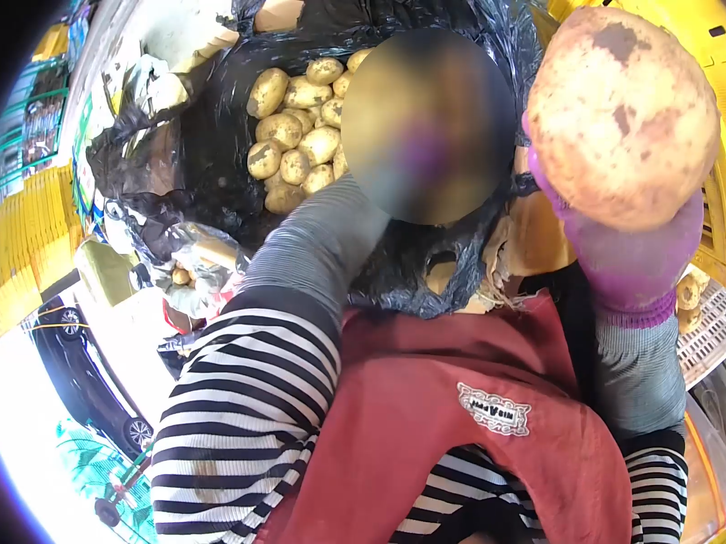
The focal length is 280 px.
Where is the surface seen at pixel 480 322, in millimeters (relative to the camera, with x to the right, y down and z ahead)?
(142, 62, 315)

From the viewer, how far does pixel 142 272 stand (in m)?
0.80

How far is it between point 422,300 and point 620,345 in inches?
8.35

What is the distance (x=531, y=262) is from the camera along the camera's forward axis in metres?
0.24

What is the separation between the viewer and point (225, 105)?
0.40 m

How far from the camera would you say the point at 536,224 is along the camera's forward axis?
224mm

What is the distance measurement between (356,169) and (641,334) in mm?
498

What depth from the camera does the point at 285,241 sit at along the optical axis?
9.24 inches

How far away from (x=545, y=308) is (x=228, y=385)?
34.6 centimetres

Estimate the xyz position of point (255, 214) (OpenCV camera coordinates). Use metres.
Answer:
(-0.197, -0.104, 0.475)

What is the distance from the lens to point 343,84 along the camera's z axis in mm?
475

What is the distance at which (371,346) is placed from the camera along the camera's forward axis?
0.35 metres

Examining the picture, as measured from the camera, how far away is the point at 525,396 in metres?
0.17

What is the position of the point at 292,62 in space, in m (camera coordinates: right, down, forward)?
(-0.150, -0.405, 0.417)

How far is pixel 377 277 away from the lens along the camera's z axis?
0.35 metres
